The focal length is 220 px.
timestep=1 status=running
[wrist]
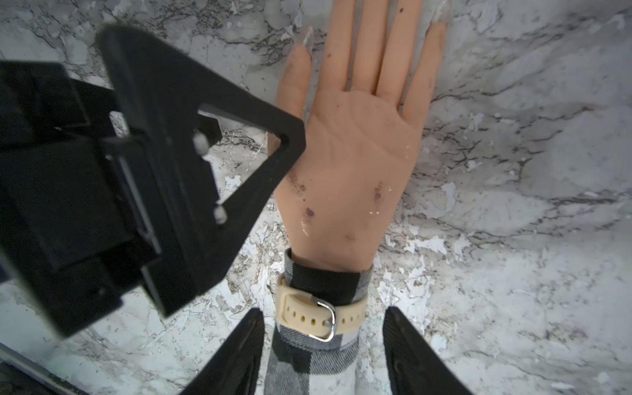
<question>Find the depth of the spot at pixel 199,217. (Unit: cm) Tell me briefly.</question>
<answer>The spot at pixel 199,217 sits about 6.2 centimeters away.</answer>
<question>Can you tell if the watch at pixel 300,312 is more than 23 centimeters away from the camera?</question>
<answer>No.</answer>
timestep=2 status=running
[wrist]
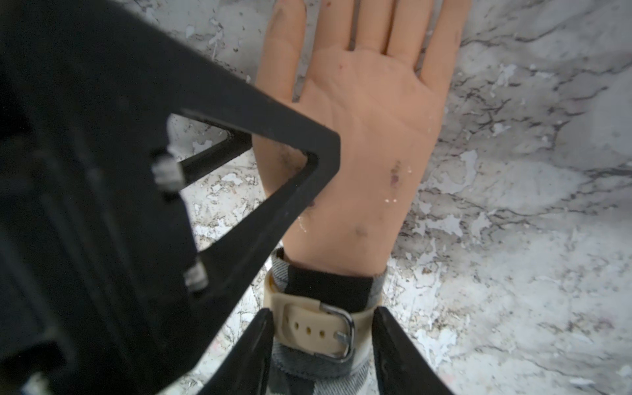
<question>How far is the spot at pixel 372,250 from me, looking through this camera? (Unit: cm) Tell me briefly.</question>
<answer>Approximately 9.4 centimeters.</answer>
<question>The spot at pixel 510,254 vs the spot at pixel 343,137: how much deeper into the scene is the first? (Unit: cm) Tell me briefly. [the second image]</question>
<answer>The spot at pixel 510,254 is farther by 3.2 centimeters.</answer>
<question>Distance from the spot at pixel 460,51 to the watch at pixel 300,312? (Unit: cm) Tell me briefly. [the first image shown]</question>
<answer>Straight line: 17.4 centimeters.</answer>
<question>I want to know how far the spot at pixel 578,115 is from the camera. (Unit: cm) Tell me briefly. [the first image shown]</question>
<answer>Depth: 12.6 centimeters.</answer>
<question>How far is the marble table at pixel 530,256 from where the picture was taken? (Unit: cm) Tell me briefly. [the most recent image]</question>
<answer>That's 12.3 centimeters.</answer>
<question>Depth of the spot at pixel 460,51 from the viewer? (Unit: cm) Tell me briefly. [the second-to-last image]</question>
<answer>Around 13.8 centimeters.</answer>
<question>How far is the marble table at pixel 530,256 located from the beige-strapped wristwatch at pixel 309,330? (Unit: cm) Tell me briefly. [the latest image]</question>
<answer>I'd say 12.8 centimeters.</answer>
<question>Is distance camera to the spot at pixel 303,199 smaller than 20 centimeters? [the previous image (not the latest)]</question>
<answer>Yes.</answer>
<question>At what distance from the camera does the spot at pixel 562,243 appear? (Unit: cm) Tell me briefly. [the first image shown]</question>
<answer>That's 13.4 centimeters.</answer>
